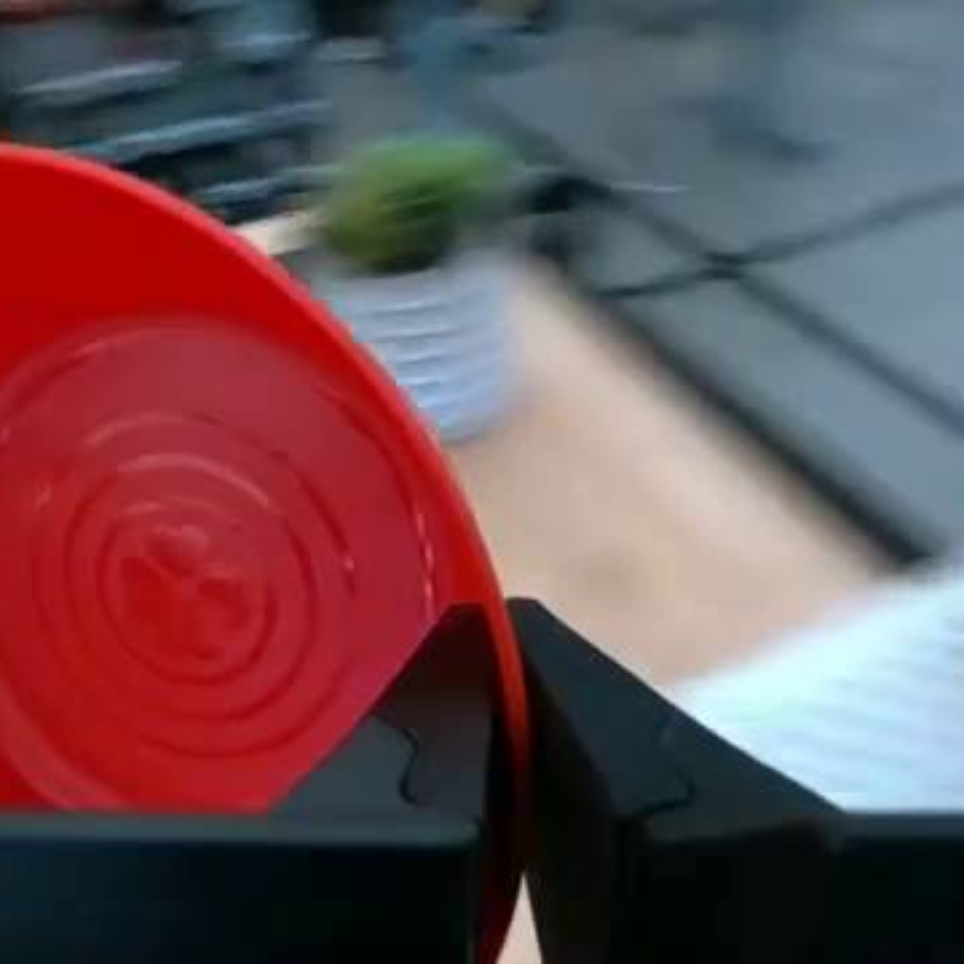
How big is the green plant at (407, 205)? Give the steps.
Physical size ≈ 10.6 cm
Edges: (323, 217), (500, 192)
Apparent size = sqrt((500 - 323)^2 + (217 - 192)^2) = 179 px
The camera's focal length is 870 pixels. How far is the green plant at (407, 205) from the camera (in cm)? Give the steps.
Depth = focal length * physical size / apparent size = 870 * 10.6 / 179 = 51.5 cm
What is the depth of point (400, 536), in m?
0.126
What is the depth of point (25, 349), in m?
0.128
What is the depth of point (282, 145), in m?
2.302
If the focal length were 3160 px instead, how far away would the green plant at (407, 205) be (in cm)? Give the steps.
Depth = focal length * physical size / apparent size = 3160 * 10.6 / 179 = 187.1 cm
